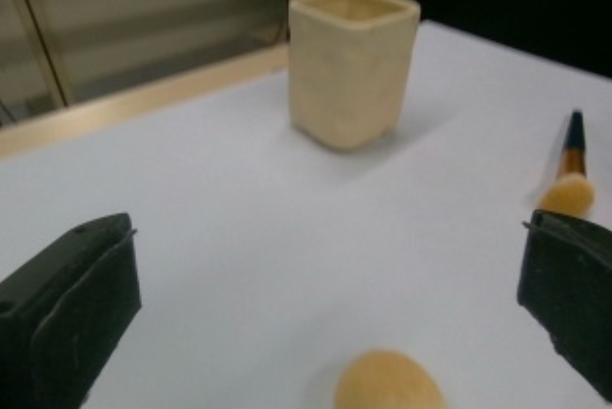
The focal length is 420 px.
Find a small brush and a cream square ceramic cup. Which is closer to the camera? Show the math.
Small brush: at (390, 402), depth ≈ 17.0 cm
Cream square ceramic cup: at (330, 99), depth ≈ 32.8 cm
Compare the depths: 17.0 < 32.8
Answer: small brush
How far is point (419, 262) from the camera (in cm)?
26.8
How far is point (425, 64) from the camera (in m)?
0.499
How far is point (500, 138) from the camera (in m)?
0.379
